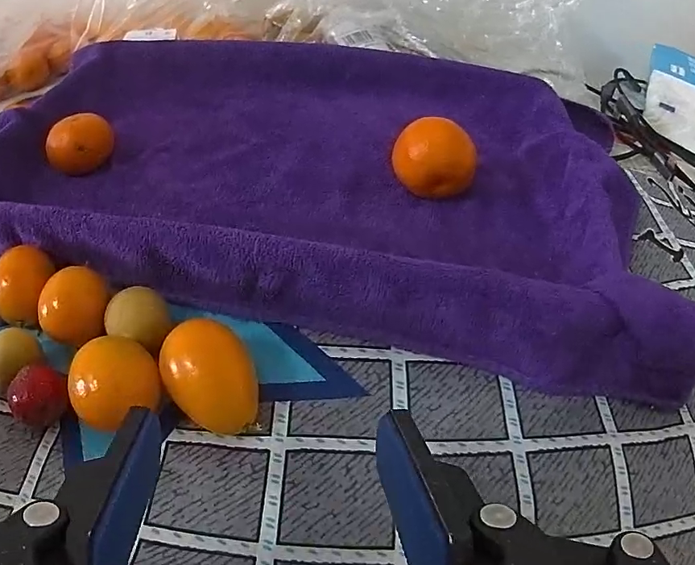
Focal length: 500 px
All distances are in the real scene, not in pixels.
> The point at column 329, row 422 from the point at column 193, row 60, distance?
Roughly 0.279 metres
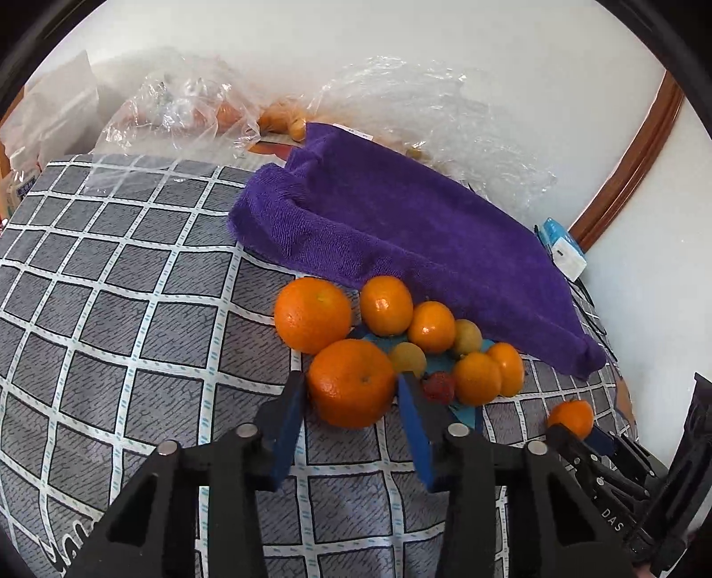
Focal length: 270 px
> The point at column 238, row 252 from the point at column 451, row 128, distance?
Roughly 0.388 metres
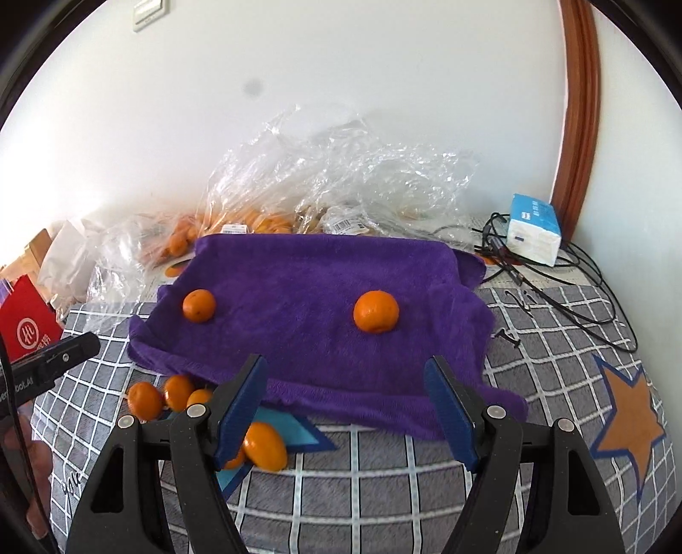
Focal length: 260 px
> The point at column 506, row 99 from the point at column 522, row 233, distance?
Roughly 0.254 metres
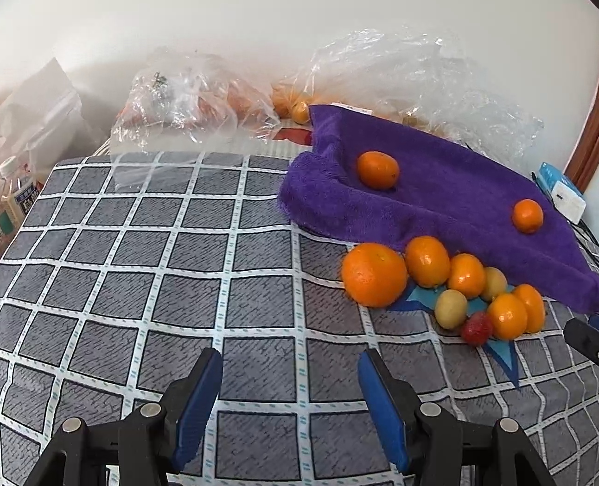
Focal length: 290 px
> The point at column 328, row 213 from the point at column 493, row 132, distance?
Roughly 0.412 metres
